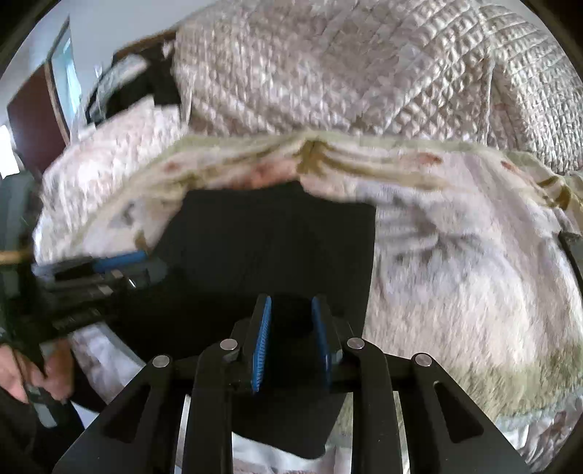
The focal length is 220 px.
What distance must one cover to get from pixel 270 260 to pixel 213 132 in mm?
540

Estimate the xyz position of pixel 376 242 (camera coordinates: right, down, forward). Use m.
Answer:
(0.076, -0.002, 0.187)

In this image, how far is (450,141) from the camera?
1.089 feet

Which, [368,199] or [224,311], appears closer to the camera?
[224,311]

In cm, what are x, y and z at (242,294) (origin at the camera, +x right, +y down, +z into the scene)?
(-3.3, 3.4, 14.9)

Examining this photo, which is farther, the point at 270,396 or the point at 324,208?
the point at 324,208

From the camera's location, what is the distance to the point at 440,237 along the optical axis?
0.589ft

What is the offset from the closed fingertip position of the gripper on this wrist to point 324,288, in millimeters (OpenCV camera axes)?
(22, -7, 17)

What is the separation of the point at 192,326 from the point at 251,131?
506 millimetres

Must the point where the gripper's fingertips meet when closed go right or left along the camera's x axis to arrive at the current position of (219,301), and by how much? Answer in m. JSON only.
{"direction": "left", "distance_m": 0.049}

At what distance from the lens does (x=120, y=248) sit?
0.795ft

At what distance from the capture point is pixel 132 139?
0.401 m

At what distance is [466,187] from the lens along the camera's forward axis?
23.0 centimetres

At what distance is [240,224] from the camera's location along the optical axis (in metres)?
0.190

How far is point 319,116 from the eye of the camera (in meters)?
0.443

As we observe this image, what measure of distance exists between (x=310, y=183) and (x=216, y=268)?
0.174 m

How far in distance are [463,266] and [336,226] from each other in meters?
0.119

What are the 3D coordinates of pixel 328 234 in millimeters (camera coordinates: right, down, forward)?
(30, -8, 175)

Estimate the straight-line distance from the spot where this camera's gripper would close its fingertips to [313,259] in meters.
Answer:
0.044

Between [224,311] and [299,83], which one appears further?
[299,83]

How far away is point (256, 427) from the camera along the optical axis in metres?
0.089

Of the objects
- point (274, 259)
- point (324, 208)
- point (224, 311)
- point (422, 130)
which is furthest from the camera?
point (422, 130)

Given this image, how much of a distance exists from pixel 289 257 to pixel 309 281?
2.5 cm

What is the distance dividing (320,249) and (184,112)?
1.972ft

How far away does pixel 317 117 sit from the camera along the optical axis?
1.457ft

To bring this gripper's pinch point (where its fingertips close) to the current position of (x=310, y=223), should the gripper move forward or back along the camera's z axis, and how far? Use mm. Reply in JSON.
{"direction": "forward", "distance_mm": 54}

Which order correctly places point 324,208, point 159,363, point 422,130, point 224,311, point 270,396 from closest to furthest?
point 159,363 → point 270,396 → point 224,311 → point 324,208 → point 422,130
